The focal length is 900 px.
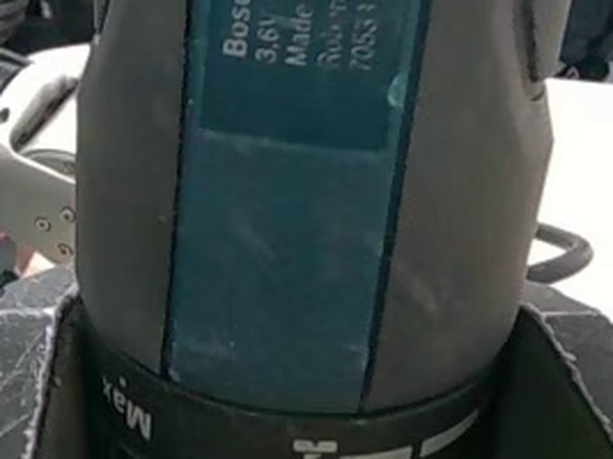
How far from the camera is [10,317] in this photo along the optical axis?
0.08m

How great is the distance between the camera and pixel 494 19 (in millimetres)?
62

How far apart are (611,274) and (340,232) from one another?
1.272 ft

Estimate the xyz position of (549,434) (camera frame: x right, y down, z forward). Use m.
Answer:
(0.019, 0.016, 0.073)

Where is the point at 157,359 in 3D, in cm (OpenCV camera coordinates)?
(-1.2, 1.0, 6.9)

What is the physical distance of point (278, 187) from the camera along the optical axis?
0.206ft

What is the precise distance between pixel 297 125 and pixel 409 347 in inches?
0.75

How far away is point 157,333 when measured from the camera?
68 millimetres

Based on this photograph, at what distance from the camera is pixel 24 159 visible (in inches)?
10.08

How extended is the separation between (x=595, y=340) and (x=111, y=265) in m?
0.04

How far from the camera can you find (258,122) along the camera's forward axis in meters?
0.06

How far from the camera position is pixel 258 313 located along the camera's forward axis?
66 mm

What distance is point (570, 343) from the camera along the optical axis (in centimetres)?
7.5

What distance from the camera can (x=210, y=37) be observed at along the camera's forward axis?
0.06 m

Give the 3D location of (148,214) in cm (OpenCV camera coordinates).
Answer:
(-1.2, -0.1, 6.6)
